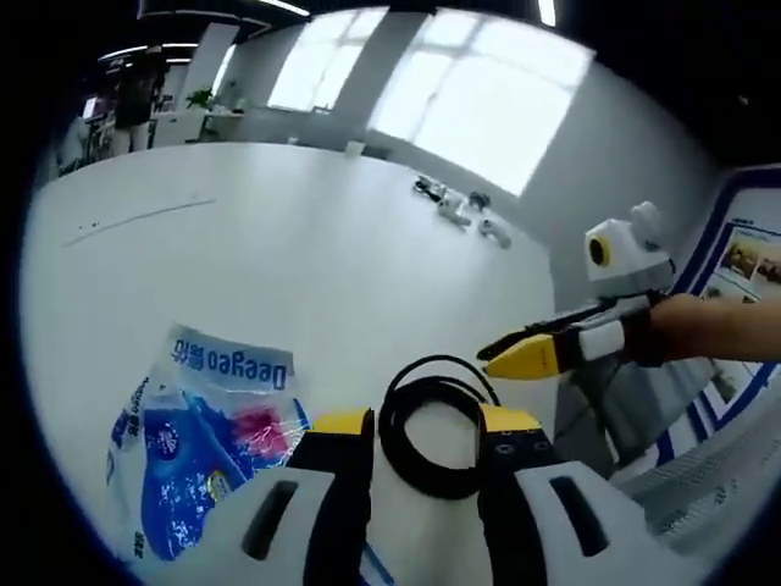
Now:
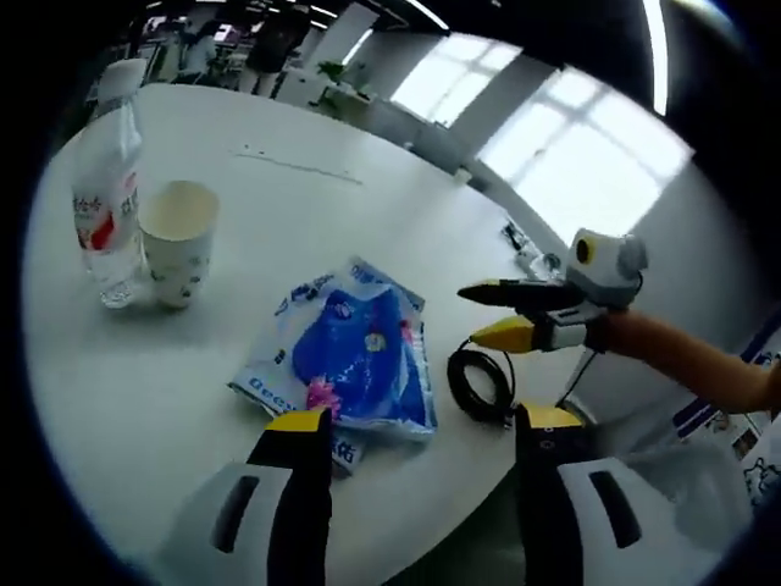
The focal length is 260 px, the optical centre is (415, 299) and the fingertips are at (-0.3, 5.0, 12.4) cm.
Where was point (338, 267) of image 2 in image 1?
[158, 357]
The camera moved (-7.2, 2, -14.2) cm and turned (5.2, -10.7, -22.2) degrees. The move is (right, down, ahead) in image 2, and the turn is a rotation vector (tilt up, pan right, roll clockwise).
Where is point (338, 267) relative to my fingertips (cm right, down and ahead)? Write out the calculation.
Match in image 1: (158, 357)
Lens distortion: too large to triangulate
Estimated depth ≈ 27.9 cm
Right of the camera ≈ -8.6 cm
Down from the camera ≈ -3.5 cm
Offset = (right, down, depth) - fingertips = (-8.6, -3.5, 27.9) - (-0.3, 5.0, 12.4) = (-8.3, -8.5, 15.5) cm
Is that point where the fingertips would close? no
